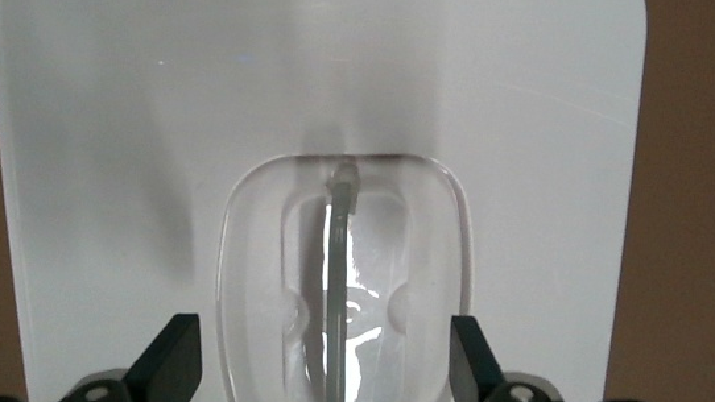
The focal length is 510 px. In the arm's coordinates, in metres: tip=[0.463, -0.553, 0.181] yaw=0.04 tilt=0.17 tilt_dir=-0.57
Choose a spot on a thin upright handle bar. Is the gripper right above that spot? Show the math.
Thin upright handle bar: pixel (339, 310)
Spot straight below the gripper: (317, 302)
Gap right in the picture ≈ 0.009 m
Gap up in the picture ≈ -0.004 m
Picture right, in the arm's axes = (cos(yaw), sin(yaw)) = (cos(0.04), sin(0.04)) = (0.999, 0.040)
Picture up, in the arm's axes = (-sin(yaw), cos(yaw)) = (-0.040, 0.999)
Move = gap right × picture right + gap up × picture up = 0.009 × (0.999, 0.040) + (-0.004) × (-0.040, 0.999) = (0.009, -0.004) m
New position = tip + move = (0.463, -0.553) + (0.009, -0.004) = (0.472, -0.557) m
Length of the move = √(0.009² + (-0.004)²) = 0.010 m
Lined up (within 0.02 m)? 0.010 < 0.02, so yes
